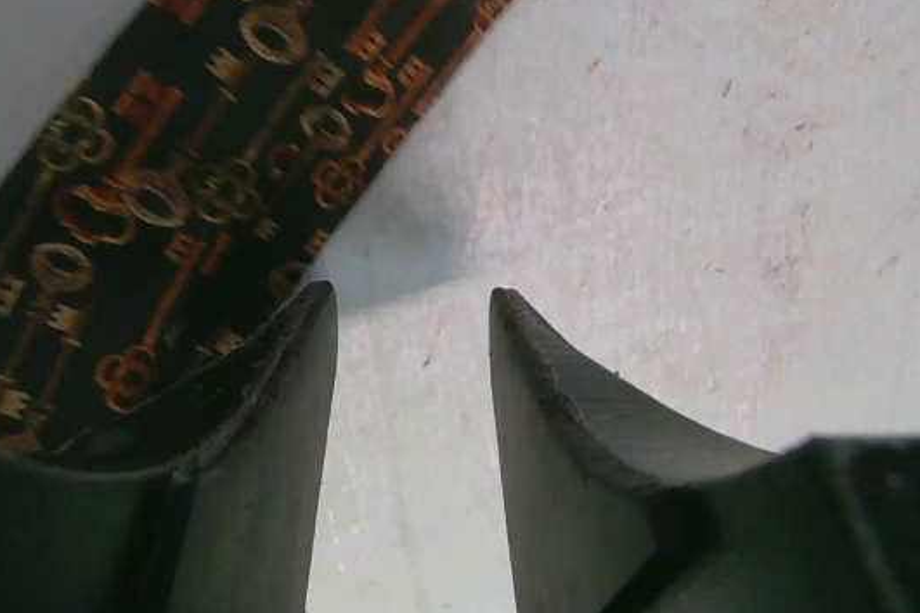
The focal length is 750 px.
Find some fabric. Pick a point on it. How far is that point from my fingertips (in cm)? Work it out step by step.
Where the fingertips would meet: pixel (403, 304), depth ≈ 14.9 cm
Fabric: pixel (153, 227), depth ≈ 12.8 cm
Forward = object depth - fingertip depth = 12.8 - 14.9 = -2.1 cm
Right of the fingertips ≈ -4.3 cm
Down from the fingertips ≈ -1.6 cm
Straight-line distance = sqrt(forward^2 + right^2 + down^2) = sqrt((-2.1)^2 + (-4.3)^2 + (-1.6)^2) = 5.0 cm
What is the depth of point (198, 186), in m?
0.128
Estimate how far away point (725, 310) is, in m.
0.191
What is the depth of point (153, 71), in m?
0.121
